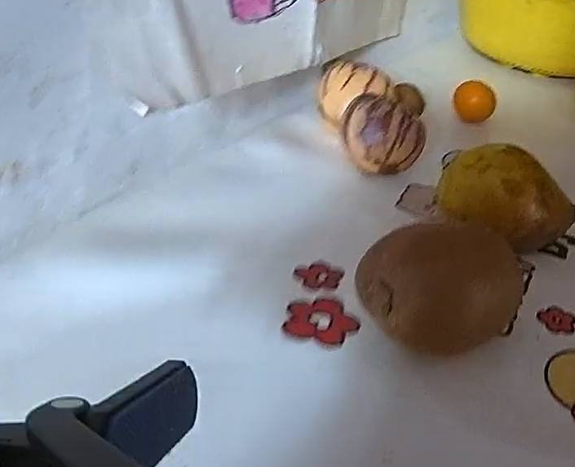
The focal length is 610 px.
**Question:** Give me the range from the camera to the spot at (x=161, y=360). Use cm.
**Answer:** 21.4

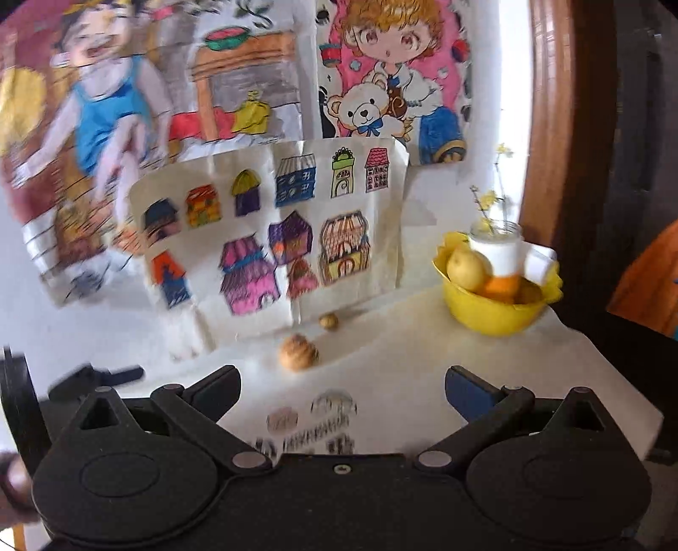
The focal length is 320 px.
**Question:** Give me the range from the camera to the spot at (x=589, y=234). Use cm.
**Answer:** 52.1

